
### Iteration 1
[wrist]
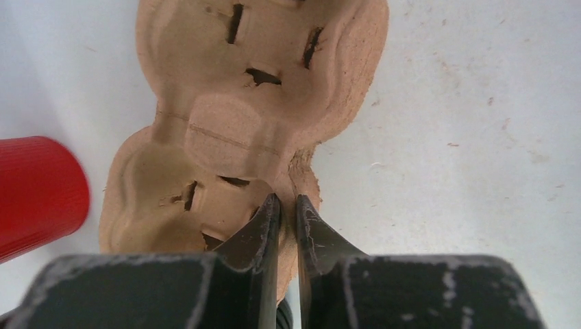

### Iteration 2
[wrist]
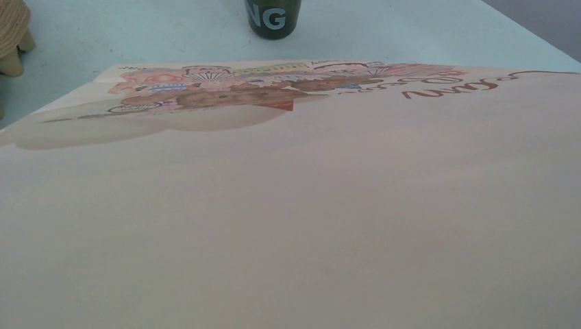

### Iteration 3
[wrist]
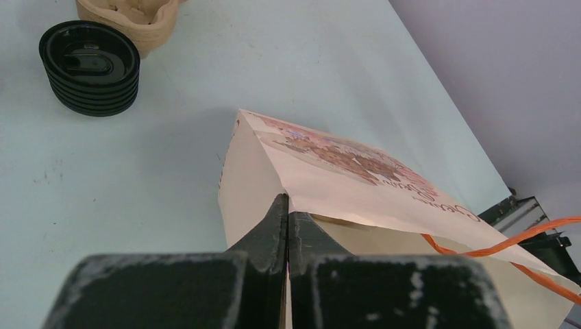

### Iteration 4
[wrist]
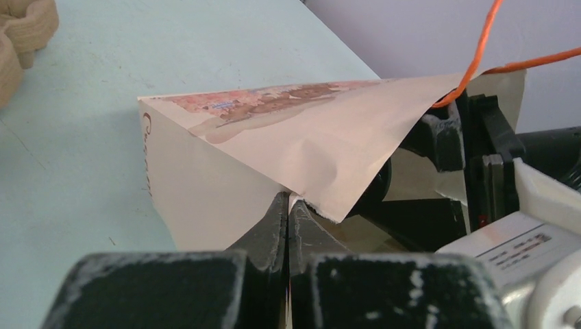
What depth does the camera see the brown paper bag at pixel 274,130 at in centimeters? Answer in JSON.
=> {"answer_cm": 15.5}
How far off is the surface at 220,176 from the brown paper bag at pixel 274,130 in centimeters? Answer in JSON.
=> {"answer_cm": 4.7}
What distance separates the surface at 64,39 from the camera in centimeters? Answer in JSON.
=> {"answer_cm": 41.8}
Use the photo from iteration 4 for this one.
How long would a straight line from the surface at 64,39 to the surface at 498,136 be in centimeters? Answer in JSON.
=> {"answer_cm": 53.6}
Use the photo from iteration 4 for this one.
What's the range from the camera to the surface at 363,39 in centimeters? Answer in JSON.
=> {"answer_cm": 77.0}
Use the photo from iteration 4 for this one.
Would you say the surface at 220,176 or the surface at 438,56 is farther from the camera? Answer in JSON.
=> {"answer": "surface at 438,56"}
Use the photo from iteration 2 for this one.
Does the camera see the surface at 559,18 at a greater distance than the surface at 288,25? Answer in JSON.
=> {"answer": true}
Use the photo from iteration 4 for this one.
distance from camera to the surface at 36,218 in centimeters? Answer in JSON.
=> {"answer_cm": 27.9}
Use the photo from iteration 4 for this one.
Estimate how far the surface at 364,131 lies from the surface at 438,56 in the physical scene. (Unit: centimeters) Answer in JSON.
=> {"answer_cm": 64.6}
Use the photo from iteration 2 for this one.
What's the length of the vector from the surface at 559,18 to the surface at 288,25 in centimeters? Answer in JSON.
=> {"answer_cm": 44.7}
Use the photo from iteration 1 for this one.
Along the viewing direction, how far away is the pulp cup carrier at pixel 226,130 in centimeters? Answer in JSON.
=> {"answer_cm": 13.8}
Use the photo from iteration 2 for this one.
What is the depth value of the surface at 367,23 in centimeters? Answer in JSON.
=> {"answer_cm": 43.3}
